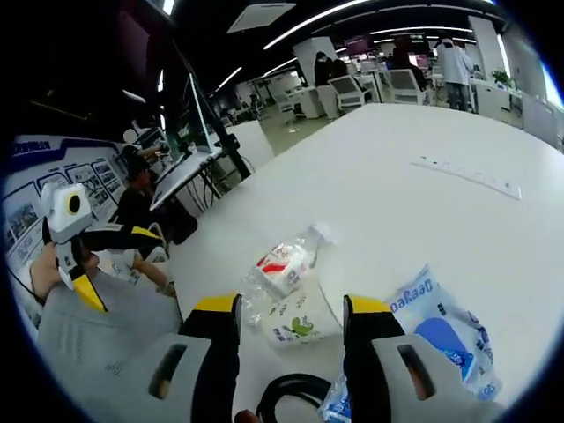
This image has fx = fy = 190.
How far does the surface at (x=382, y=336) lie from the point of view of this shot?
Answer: Its depth is about 60 millimeters.
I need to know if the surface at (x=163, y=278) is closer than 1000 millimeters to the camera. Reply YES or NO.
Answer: YES
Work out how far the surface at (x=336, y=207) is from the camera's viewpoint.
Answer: I'd say 345 millimeters.
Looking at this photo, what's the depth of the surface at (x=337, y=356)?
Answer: Close to 157 millimeters.
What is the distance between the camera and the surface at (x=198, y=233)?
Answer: It's roughly 473 millimeters from the lens.
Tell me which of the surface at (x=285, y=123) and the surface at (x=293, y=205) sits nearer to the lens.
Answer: I'd say the surface at (x=293, y=205).
